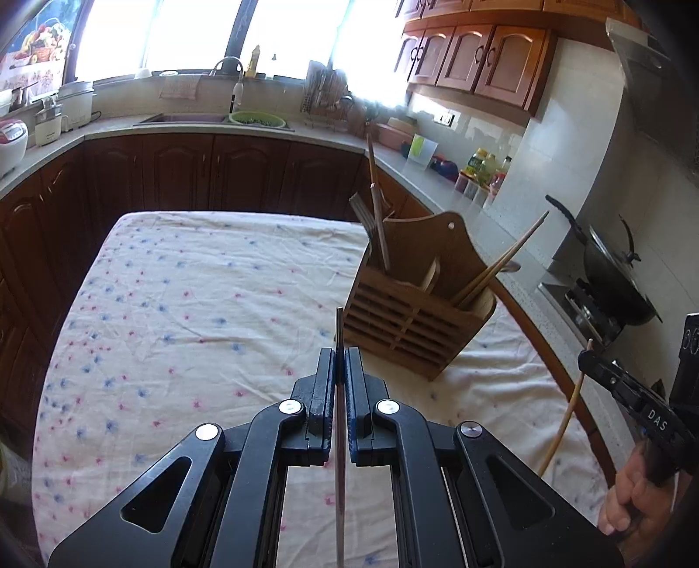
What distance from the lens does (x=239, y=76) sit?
1.155 meters

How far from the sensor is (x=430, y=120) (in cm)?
150.5

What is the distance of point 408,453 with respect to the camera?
0.199 feet

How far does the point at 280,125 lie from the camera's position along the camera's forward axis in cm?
119.7

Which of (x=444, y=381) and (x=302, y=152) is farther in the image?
(x=302, y=152)

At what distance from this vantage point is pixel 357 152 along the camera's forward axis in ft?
3.939

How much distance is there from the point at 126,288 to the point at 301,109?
1454 millimetres

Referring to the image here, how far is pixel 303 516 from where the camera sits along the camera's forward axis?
0.166 metres

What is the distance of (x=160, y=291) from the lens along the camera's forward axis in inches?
11.94

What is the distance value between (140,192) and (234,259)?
3.527 ft

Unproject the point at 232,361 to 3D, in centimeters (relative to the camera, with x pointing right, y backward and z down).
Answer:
(-11.1, -26.7, 7.9)

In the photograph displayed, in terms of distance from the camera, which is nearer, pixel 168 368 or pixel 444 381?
pixel 168 368

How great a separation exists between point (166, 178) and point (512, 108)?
152.4 centimetres

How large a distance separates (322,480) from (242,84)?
178.3 cm

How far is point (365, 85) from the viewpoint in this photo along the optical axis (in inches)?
60.44

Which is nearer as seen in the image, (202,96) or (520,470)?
(520,470)

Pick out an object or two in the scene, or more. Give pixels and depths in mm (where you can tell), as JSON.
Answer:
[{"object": "flowered tablecloth", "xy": [183, 306], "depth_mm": 300}, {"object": "thin metal chopstick", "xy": [340, 331]}, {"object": "slatted wooden utensil holder", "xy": [415, 323], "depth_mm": 280}, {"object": "wok", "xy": [612, 271]}]

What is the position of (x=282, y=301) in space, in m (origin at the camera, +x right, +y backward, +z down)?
(-0.071, -0.357, 0.019)
